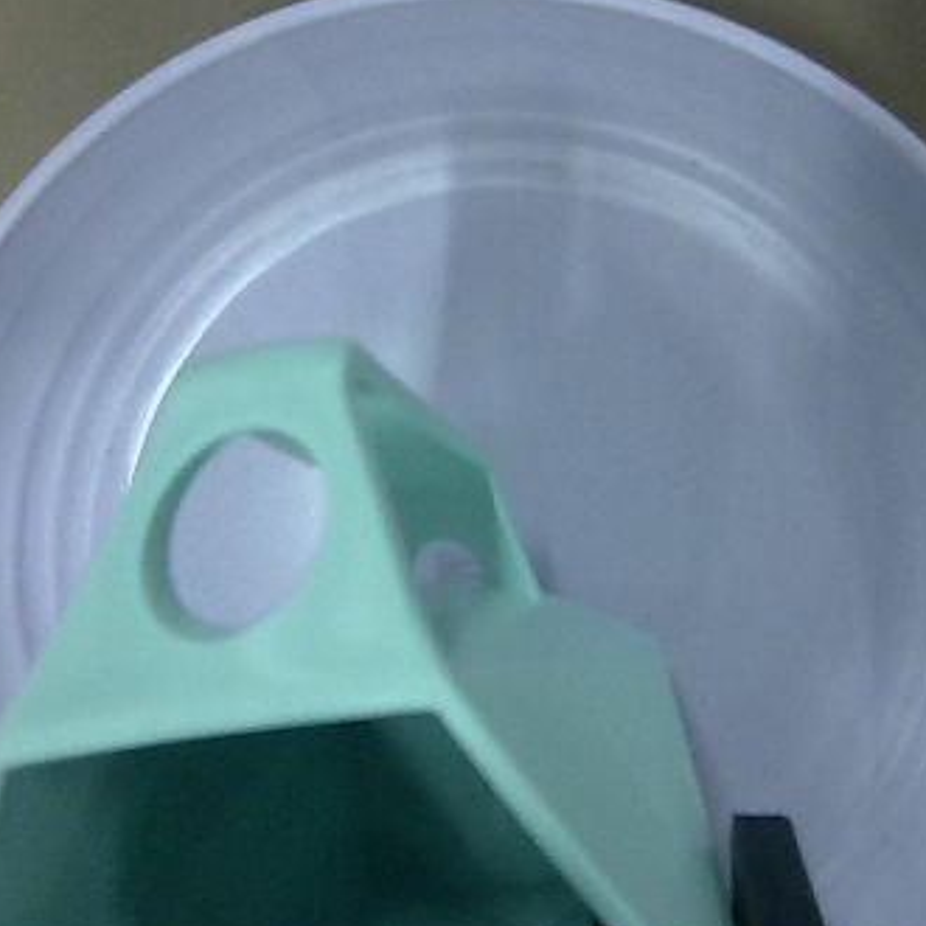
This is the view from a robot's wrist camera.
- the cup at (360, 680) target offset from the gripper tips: 3.6cm to the left / 3.5cm up / 2.3cm back
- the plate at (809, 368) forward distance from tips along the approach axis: 6.9cm
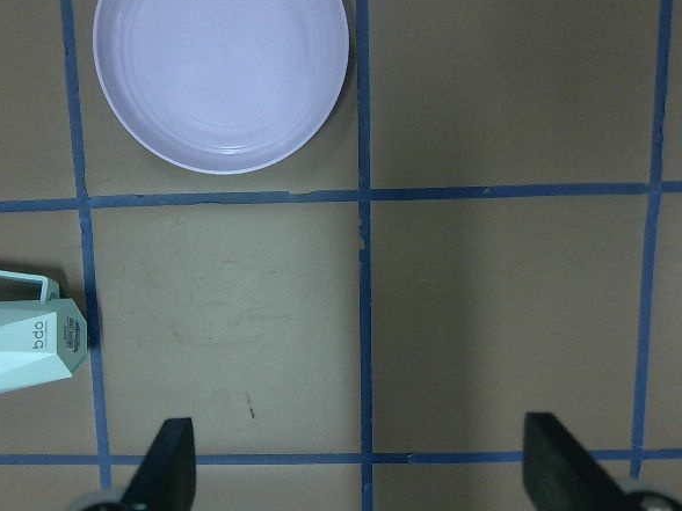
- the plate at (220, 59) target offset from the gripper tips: 9.0cm to the left / 16.7cm up / 29.6cm forward
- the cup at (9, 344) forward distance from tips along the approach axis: 24.6cm
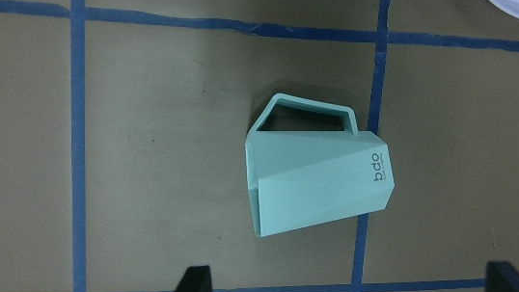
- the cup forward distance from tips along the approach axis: 15.6cm
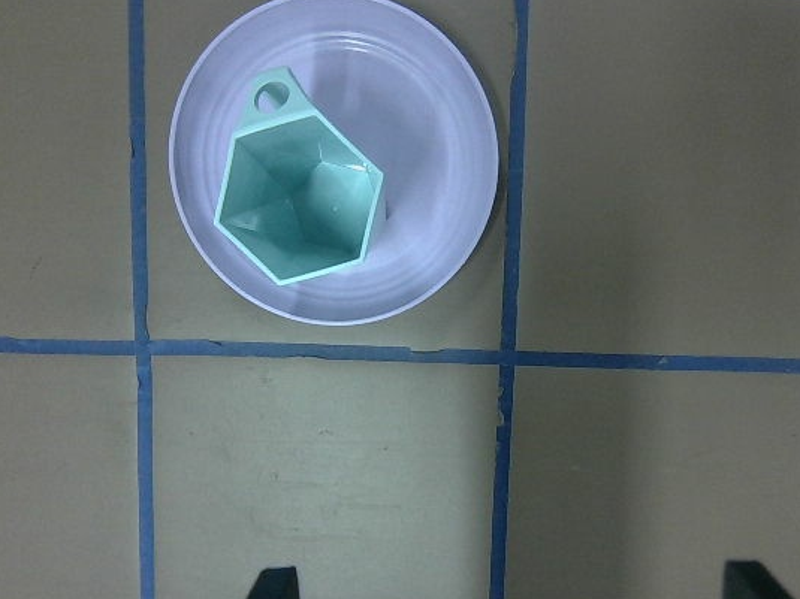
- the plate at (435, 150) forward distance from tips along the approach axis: 29.3cm
